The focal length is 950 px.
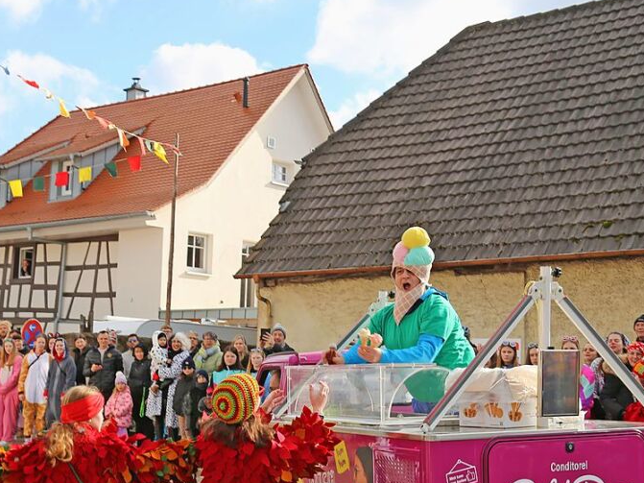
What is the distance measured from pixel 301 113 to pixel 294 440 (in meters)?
28.7

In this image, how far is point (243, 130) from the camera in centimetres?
3011

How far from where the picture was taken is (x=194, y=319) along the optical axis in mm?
25944

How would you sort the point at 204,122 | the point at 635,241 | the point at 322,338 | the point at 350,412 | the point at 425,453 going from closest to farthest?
1. the point at 425,453
2. the point at 350,412
3. the point at 635,241
4. the point at 322,338
5. the point at 204,122

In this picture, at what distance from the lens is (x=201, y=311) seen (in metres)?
26.4

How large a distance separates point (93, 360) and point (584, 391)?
30.3ft

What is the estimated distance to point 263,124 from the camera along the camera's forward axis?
30802 mm

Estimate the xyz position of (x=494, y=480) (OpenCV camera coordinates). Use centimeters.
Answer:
(81, 112, 448)

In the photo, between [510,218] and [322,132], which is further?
[322,132]

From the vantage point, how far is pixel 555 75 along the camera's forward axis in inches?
704

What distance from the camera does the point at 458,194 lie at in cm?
1648

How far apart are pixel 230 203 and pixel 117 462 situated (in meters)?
25.1

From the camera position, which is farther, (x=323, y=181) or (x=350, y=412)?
(x=323, y=181)

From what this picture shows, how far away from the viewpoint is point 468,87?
19011 millimetres

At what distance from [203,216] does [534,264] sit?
1527 centimetres

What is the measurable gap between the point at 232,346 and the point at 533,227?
5020 mm

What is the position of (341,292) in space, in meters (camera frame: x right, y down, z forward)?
(0.34, 0.90, 16.82)

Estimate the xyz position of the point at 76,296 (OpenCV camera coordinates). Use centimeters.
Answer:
(-765, 170, 2913)

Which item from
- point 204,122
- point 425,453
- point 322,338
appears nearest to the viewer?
point 425,453

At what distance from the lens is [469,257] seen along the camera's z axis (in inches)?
597

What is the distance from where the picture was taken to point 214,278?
1131 inches

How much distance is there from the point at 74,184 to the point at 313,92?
28.6 feet
